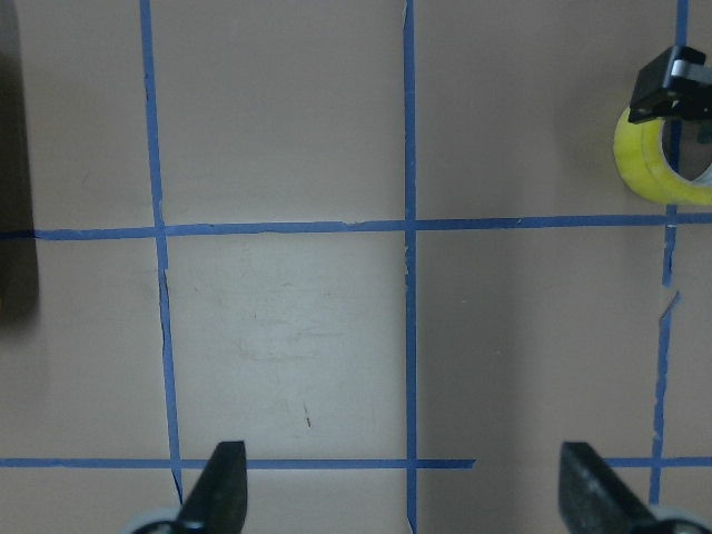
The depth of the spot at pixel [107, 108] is 485 mm.
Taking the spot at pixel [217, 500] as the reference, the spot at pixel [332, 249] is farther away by 375 mm.
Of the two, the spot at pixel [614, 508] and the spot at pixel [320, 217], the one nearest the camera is the spot at pixel [614, 508].
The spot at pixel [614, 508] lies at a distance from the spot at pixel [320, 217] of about 401 mm.
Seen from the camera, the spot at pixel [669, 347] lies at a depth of 492 mm.
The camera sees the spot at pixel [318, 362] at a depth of 508 mm.
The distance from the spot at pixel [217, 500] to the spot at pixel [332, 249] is 382 mm.
